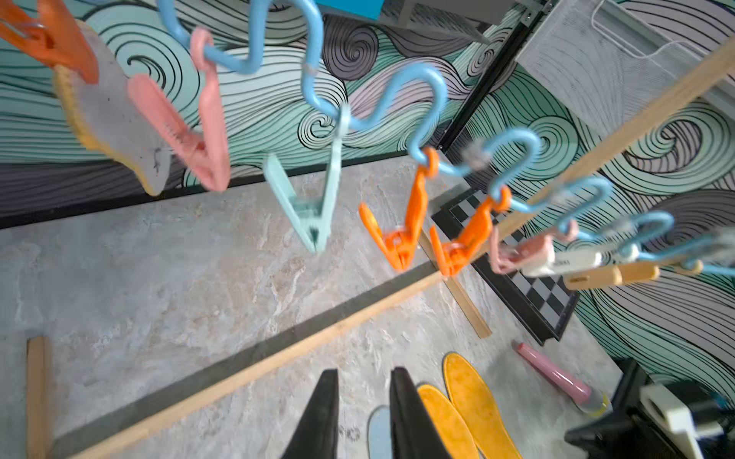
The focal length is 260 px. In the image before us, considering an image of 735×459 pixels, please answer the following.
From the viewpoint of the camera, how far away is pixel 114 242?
380 mm

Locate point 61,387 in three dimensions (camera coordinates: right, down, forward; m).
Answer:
(-0.337, 0.160, 0.285)

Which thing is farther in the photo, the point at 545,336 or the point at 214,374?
the point at 545,336

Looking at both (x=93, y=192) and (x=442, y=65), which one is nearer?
(x=93, y=192)

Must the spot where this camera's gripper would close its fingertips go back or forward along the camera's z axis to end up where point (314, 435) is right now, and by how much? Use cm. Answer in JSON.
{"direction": "back", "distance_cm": 3.2}

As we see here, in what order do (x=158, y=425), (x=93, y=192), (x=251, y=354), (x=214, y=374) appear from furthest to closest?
(x=93, y=192), (x=251, y=354), (x=214, y=374), (x=158, y=425)

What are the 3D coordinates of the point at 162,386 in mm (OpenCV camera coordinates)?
(-247, 176, 315)

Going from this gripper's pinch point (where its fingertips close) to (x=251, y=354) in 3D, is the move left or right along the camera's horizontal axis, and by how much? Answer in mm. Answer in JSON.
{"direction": "left", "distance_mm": 159}

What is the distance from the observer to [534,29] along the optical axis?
24.37 inches

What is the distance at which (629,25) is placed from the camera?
0.47m

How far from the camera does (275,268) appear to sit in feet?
1.46

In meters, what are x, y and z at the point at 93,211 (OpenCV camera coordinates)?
(-0.425, -0.033, 0.404)

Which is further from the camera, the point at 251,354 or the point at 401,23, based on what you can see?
the point at 251,354

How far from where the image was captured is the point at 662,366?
602 mm

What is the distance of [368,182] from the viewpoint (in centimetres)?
64.4

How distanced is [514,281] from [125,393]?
67.9 centimetres

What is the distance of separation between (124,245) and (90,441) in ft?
0.76

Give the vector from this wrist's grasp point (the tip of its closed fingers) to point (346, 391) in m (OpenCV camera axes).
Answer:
(-0.025, 0.169, 0.286)

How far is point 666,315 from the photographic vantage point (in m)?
0.58

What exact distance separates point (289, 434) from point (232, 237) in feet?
0.97

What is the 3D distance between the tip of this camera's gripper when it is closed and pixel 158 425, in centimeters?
32.2

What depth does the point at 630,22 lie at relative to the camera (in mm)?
468

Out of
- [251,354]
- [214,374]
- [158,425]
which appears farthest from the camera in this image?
[251,354]

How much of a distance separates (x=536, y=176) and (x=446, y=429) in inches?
24.98

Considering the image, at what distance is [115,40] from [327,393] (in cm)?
43.7

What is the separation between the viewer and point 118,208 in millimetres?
407

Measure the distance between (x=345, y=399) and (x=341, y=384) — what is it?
19 mm
